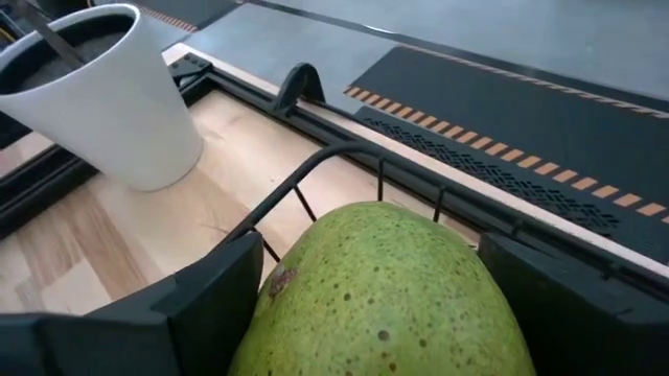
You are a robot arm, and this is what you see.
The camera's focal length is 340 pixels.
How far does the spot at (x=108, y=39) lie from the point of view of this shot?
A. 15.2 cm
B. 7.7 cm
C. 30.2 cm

C. 30.2 cm

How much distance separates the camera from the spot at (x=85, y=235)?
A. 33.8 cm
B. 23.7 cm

A. 33.8 cm

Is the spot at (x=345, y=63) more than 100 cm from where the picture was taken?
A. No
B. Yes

B. Yes

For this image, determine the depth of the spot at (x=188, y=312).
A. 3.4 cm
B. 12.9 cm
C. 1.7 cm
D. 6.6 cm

D. 6.6 cm

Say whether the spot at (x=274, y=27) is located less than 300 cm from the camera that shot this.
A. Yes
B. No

A. Yes

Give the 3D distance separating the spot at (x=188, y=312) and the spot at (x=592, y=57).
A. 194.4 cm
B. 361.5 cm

A. 194.4 cm

